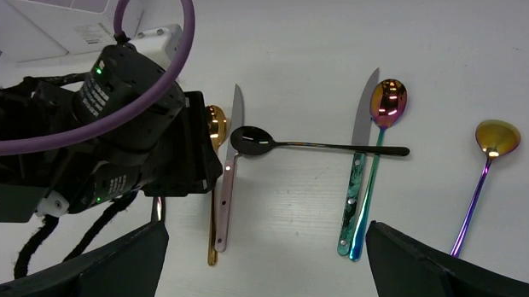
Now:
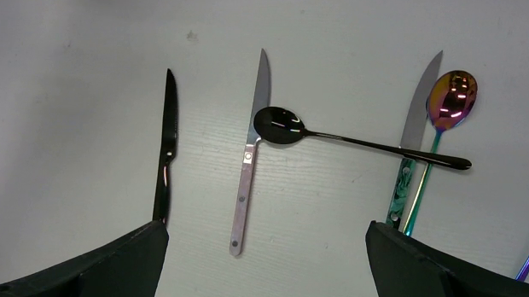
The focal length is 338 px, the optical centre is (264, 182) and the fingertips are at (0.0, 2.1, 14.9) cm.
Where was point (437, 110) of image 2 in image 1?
[376, 111]
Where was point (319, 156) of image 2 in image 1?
[286, 161]
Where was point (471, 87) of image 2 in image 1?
[400, 90]
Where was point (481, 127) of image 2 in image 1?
[415, 122]
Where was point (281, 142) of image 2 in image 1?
[254, 154]
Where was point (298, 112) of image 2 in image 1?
[266, 128]
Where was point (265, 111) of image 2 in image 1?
[239, 130]
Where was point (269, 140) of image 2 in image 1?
[244, 153]
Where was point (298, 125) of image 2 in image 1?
[266, 138]
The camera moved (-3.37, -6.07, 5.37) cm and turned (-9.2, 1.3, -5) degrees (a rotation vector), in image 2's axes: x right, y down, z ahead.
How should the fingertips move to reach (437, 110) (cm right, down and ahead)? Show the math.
Match in image 1: (376, 111)
Lens distortion: small
With the camera's turn undone = (376, 111) rotated by (9.2, -1.3, 5) degrees = (381, 63)
Shift in x = 381 − 437 = -56 px
Pixels from centre = 381 − 264 = 117 px
Depth = (focal length × move right − pixels from centre × move ahead) / shift = (338 × (-3.37) − 117 × 5.37) / (-56) = (-1139.06 − 628.29) / (-56) = -1767.35 / (-56) = 31.6 cm
Right of the camera ≈ 16.4 cm
Down from the camera ≈ -6.8 cm
From the fingertips = (right, down, depth) − fingertips = (16.4, -6.8, 31.6) − (0.0, 2.1, 14.9) = (16.4, -8.9, 16.7) cm
Between the fingers? no
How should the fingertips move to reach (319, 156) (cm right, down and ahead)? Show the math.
Match in image 1: (286, 161)
Lens distortion: small
With the camera's turn undone = (286, 161) rotated by (9.2, -1.3, 5) degrees = (283, 107)
Shift in y = 107 − 156 = -49 px
Pixels from centre = 107 − 182 = -75 px
Depth = (focal length × move down − pixels from centre × move ahead) / shift = (338 × (-6.07) − (-75) × 5.37) / (-49) = (-2051.66 − (-402.75)) / (-49) = -1648.91 / (-49) = 33.7 cm
Right of the camera = (x − centre x) × depth / focal length = (319 − 264) × 33.7 / 338 = 5.5 cm
Down from the camera = (y − centre y) × depth / focal length = (156 − 182) × 33.7 / 338 = -2.6 cm
From the fingertips = (right, down, depth) − fingertips = (5.5, -2.6, 33.7) − (0.0, 2.1, 14.9) = (5.5, -4.7, 18.8) cm
Between the fingers? no
